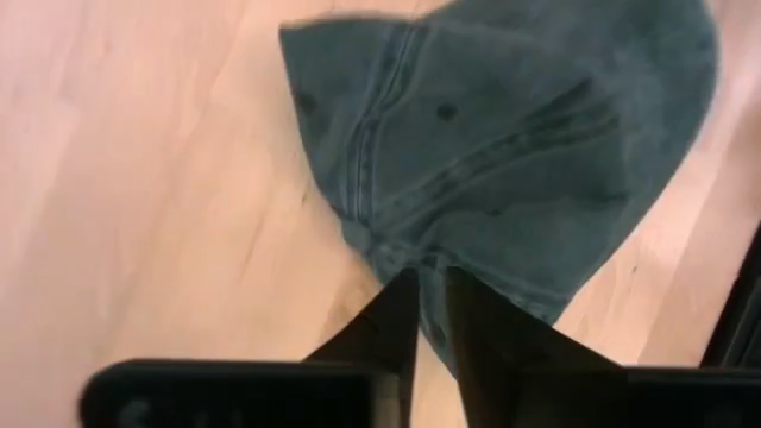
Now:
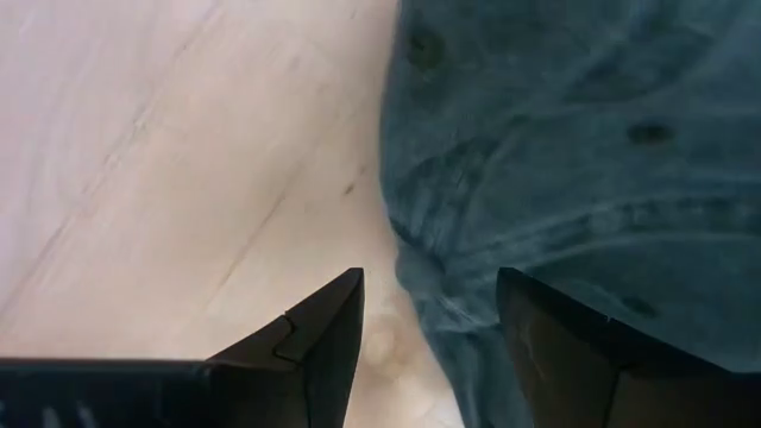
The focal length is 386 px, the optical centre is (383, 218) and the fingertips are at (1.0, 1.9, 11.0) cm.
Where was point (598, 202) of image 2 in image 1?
[448, 160]
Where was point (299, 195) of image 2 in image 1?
[274, 212]
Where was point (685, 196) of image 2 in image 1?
[494, 141]
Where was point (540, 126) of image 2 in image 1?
[388, 126]
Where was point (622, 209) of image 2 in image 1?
[466, 160]
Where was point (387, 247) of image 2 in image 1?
[334, 226]
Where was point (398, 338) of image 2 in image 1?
[363, 288]
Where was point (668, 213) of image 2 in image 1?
[491, 154]
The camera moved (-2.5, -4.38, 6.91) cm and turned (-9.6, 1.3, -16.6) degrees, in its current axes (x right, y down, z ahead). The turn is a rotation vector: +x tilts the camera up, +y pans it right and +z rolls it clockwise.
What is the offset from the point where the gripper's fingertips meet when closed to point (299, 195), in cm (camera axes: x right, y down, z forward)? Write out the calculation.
Same point in image 1: (274, 212)
Lens distortion: small
Without the rotation = (274, 212) rotated by (9.6, -1.3, 16.6) degrees = (278, 114)
Parallax in y = 114 − 195 = -81 px
Pixels from centre = 114 − 218 = -104 px
Depth = (focal length × move down − pixels from centre × move ahead) / parallax = (386 × (-4.38) − (-104) × 6.91) / (-81) = (-1690.68 − (-718.64)) / (-81) = -972.04 / (-81) = 12.0 cm
Right of the camera = (x − centre x) × depth / focal length = (299 − 383) × 12.0 / 386 = -2.6 cm
Down from the camera = (y − centre y) × depth / focal length = (195 − 218) × 12.0 / 386 = -0.7 cm
Offset = (right, down, depth) − fingertips = (-2.6, -0.7, 12.0) − (1.0, 1.9, 11.0) = (-3.6, -2.6, 1.0) cm
Would the fingertips close on that exact spot? no
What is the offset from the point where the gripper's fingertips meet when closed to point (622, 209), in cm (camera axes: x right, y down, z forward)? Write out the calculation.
Same point in image 1: (466, 160)
Lens distortion: small
Without the rotation = (466, 160) rotated by (9.6, -1.3, 16.6) degrees = (483, 119)
Parallax in x = 483 − 622 = -139 px
Pixels from centre = 483 − 383 = 100 px
Depth = (focal length × move right − pixels from centre × move ahead) / parallax = (386 × (-2.5) − 100 × 6.91) / (-139) = (-965 − 691) / (-139) = -1656 / (-139) = 11.9 cm
Right of the camera = (x − centre x) × depth / focal length = (622 − 383) × 11.9 / 386 = 7.4 cm
Down from the camera = (y − centre y) × depth / focal length = (209 − 218) × 11.9 / 386 = -0.3 cm
Offset = (right, down, depth) − fingertips = (7.4, -0.3, 11.9) − (1.0, 1.9, 11.0) = (6.4, -2.2, 0.9) cm
Would the fingertips close on that exact spot? no
